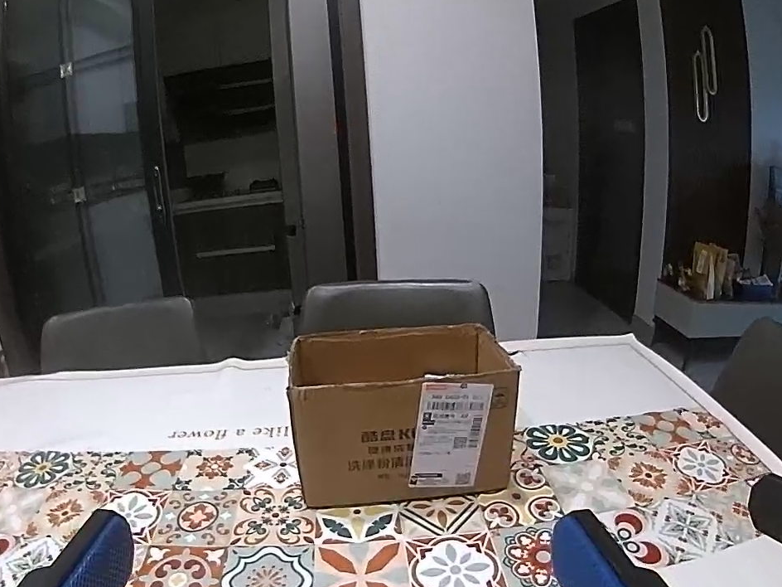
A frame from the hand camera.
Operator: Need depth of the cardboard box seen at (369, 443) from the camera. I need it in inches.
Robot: Around 20.1 in.
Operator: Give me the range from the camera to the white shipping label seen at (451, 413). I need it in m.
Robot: I'd say 0.500 m.
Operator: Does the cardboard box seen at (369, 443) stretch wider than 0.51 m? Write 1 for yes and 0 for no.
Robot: 0
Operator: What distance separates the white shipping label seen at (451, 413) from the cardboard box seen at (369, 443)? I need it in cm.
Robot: It's about 8.9 cm.
